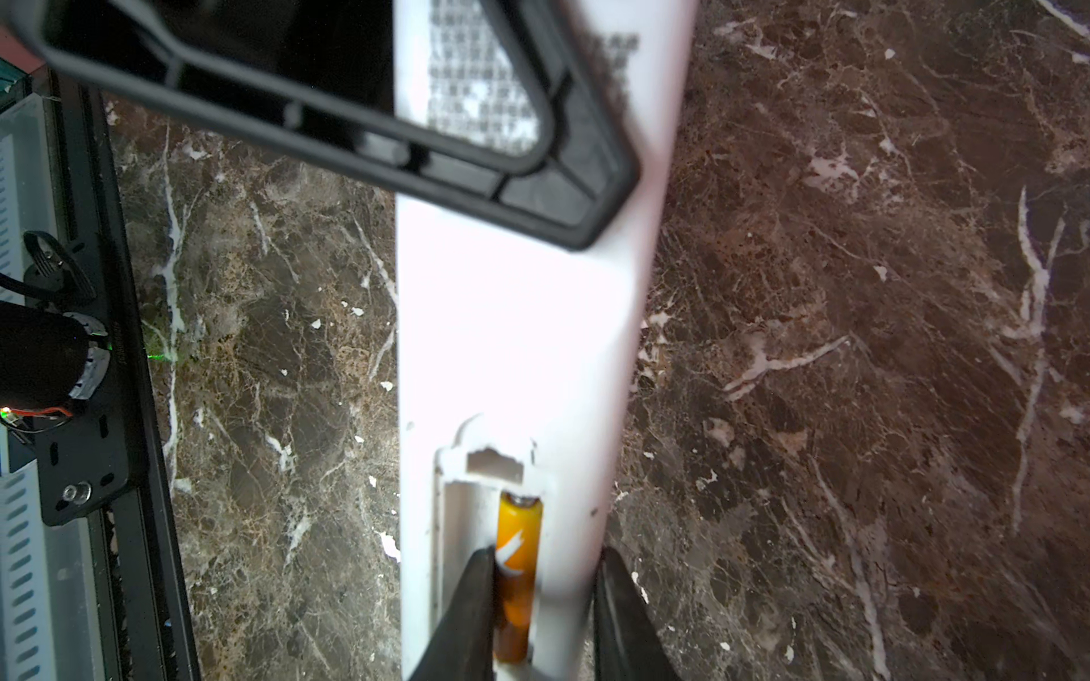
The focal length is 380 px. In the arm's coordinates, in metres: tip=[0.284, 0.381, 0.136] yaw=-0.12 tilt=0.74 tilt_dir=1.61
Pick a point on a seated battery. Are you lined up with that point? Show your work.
Seated battery: at (518, 548)
Where the gripper would land if lowered straight down: (536, 572)
Error right in the picture ≈ -0.001 m
Error up in the picture ≈ 0.008 m
Picture right, in the arm's axes = (cos(yaw), sin(yaw)) = (cos(-0.12), sin(-0.12)) = (0.993, -0.120)
Picture up, in the arm's axes = (-sin(yaw), cos(yaw)) = (0.120, 0.993)
Move = error right * picture right + error up * picture up = -0.001 * (0.993, -0.120) + 0.008 * (0.120, 0.993) = (0.000, 0.008) m
Target = tip + move = (0.284, 0.381) + (0.000, 0.008) = (0.284, 0.389) m
Length of the move = sqrt(0.000^2 + 0.008^2) = 0.008 m
Lined up (within 0.02 m)? 0.008 < 0.02, so yes
